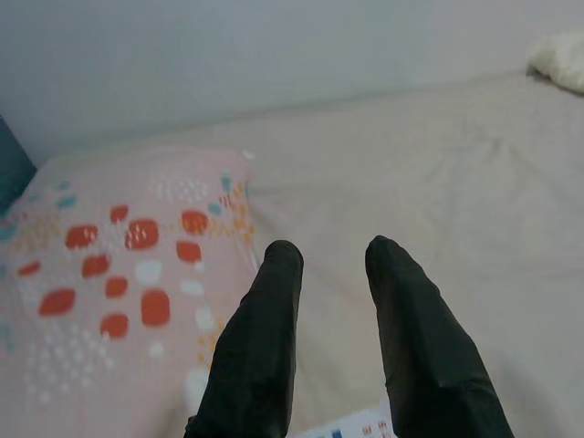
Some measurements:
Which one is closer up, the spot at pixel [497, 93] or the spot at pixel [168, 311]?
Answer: The spot at pixel [168, 311]
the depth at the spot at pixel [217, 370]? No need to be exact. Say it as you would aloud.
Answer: Three inches
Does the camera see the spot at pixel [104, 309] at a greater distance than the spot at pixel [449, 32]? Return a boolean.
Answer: False
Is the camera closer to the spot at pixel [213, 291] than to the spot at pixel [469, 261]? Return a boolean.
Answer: True
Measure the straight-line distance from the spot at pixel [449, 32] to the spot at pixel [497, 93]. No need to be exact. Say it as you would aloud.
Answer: Seven inches
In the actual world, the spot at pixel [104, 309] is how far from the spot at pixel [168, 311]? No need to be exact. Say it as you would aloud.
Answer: Two inches
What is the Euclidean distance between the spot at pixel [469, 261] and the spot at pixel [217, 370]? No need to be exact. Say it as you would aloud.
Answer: Nineteen inches
